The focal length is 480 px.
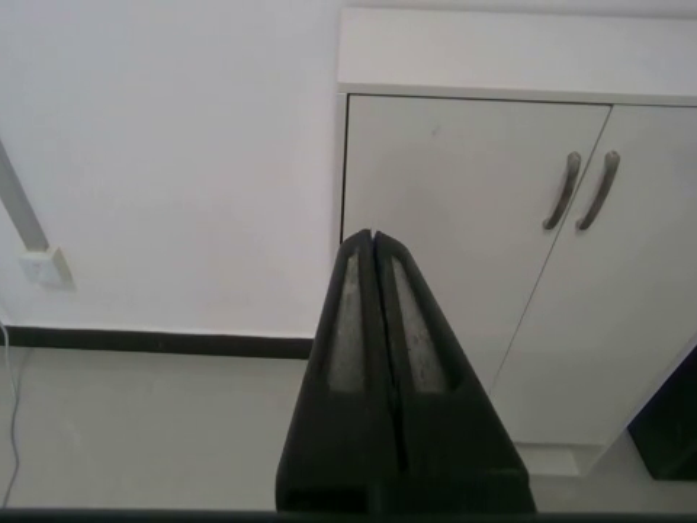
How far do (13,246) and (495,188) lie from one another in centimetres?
95.3

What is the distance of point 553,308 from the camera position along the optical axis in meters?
0.659

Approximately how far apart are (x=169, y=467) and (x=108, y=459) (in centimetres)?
13.3

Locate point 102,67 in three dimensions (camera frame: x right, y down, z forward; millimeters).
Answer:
(-382, -300, 727)

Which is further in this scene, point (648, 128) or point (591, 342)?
point (591, 342)

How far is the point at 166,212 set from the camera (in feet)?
2.960

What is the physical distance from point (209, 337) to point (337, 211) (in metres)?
0.722

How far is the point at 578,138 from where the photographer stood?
491 millimetres

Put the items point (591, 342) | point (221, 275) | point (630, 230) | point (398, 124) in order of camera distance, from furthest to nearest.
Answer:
point (221, 275)
point (591, 342)
point (630, 230)
point (398, 124)

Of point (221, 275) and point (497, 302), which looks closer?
point (497, 302)

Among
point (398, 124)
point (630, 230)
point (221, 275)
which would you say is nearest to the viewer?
point (398, 124)

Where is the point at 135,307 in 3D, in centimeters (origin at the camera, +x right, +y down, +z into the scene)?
(-48.9, 10.5, 107.5)

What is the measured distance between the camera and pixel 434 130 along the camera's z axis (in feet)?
1.559

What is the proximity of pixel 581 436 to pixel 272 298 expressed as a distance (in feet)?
2.203

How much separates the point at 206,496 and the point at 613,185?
0.902 metres

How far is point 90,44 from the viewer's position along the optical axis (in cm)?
70.5

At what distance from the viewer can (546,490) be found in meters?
0.995

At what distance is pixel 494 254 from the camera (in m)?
0.592

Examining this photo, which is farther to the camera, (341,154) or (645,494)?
(645,494)

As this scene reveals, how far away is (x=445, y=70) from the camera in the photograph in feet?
1.568

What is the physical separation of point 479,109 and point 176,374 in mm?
949

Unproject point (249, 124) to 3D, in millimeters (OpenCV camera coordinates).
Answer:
(-166, -227, 786)

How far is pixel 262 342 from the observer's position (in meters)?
1.141
